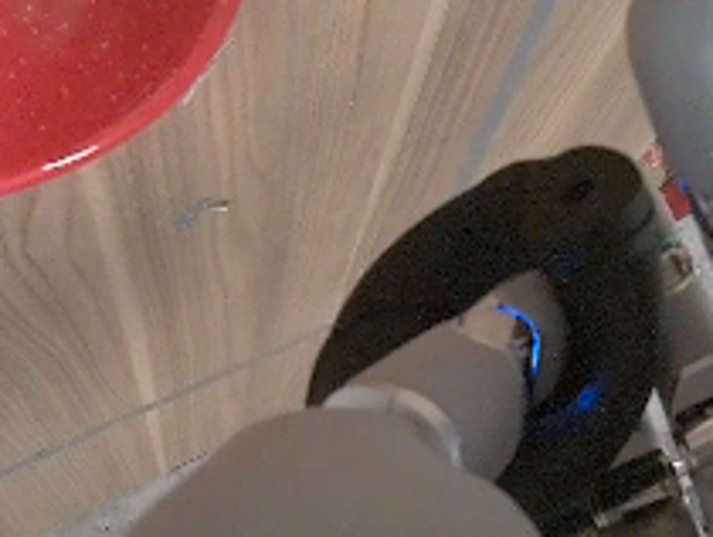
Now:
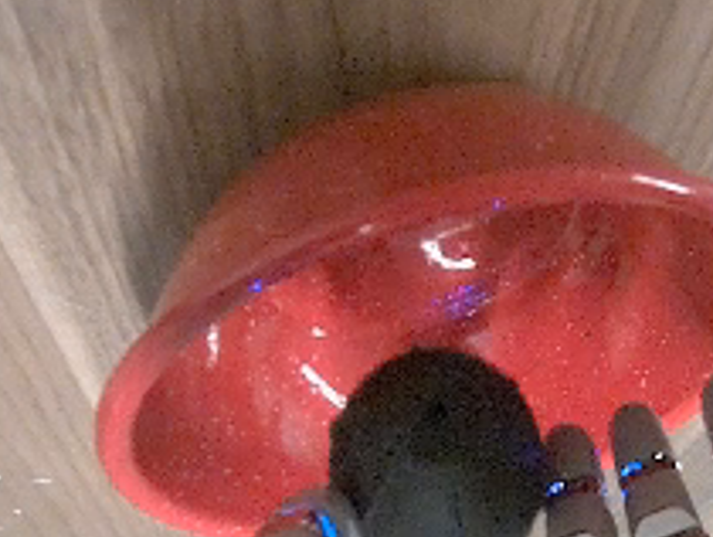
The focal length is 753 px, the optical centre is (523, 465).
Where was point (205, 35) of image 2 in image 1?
out of view
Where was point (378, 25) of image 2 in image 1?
out of view
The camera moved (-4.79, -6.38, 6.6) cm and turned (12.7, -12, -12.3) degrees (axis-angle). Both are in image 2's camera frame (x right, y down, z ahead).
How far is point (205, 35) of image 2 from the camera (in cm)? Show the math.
In image 1: out of view, so can't triangulate
Depth by eye ~ 13.9 cm
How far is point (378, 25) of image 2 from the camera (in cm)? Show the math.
In image 1: out of view, so can't triangulate
Depth by eye ~ 14.7 cm
